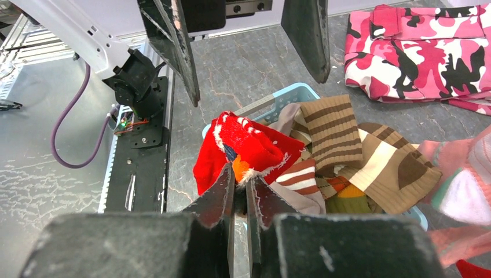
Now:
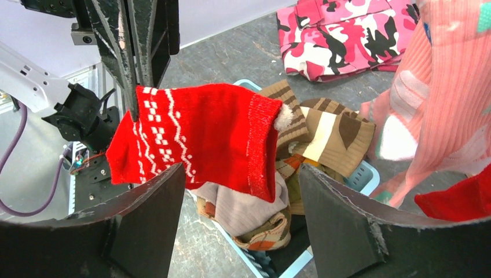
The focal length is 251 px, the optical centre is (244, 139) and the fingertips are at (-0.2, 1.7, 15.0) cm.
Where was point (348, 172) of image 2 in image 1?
[395, 213]
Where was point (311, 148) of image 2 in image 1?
[360, 176]
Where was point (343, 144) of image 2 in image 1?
[397, 182]
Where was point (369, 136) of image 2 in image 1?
[431, 184]
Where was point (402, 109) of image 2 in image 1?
[484, 169]
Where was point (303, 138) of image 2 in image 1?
[354, 164]
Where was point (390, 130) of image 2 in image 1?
[460, 186]
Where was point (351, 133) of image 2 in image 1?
[411, 175]
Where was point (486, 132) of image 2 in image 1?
out of view
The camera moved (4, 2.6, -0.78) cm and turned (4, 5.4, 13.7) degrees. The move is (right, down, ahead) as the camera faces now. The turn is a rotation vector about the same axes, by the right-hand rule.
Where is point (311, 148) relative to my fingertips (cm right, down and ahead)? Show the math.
Same point in image 1: (360, 176)
Lens distortion: small
With the camera's turn undone = (360, 176) rotated by (-4, -5.4, -13.7) degrees = (341, 167)
Parallax in x = 341 - 311 = 30 px
Pixels from centre = 341 - 244 = 97 px
Depth = (focal length × move right - pixels from centre × move ahead) / parallax = (251 × 4 - 97 × (-0.78)) / 30 = (1004 - (-75.66)) / 30 = 1079.66 / 30 = 36.0 cm
Right of the camera = (x - centre x) × depth / focal length = (311 - 244) × 36.0 / 251 = 9.6 cm
Down from the camera = (y - centre y) × depth / focal length = (148 - 139) × 36.0 / 251 = 1.3 cm
Offset = (right, down, depth) - fingertips = (9.6, 1.3, 36.0) - (-0.2, 1.7, 15.0) = (9.8, -0.4, 21.0) cm
Would closing now pinch that exact spot? no
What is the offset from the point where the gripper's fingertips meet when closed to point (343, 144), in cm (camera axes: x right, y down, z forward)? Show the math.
Same point in image 1: (397, 182)
Lens distortion: small
With the camera's turn undone = (397, 182) rotated by (-4, -5.4, -13.7) degrees = (375, 164)
Parallax in x = 375 - 343 = 32 px
Pixels from centre = 375 - 244 = 131 px
Depth = (focal length × move right - pixels from centre × move ahead) / parallax = (251 × 4 - 131 × (-0.78)) / 32 = (1004 - (-102.18)) / 32 = 1106.18 / 32 = 34.6 cm
Right of the camera ≈ 13.8 cm
Down from the camera ≈ 0.6 cm
Offset = (right, down, depth) - fingertips = (13.8, 0.6, 34.6) - (-0.2, 1.7, 15.0) = (14.0, -1.1, 19.6) cm
Would closing now pinch that exact spot? no
